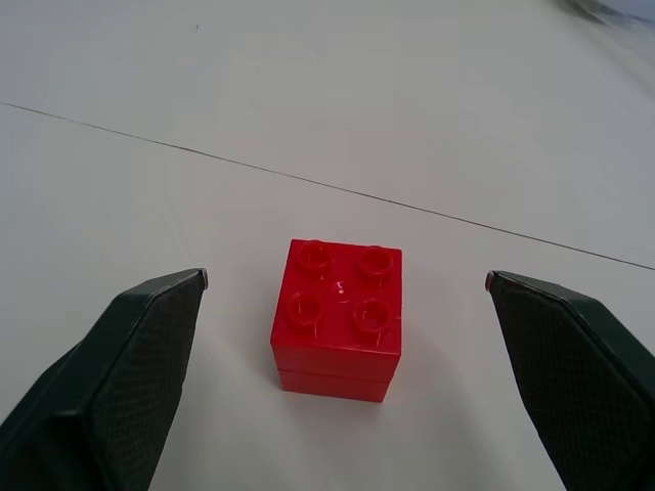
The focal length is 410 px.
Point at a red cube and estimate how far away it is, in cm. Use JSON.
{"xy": [338, 317], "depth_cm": 10.1}
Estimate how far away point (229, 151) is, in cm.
19.9
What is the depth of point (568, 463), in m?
0.068
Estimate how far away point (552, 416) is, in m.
0.072
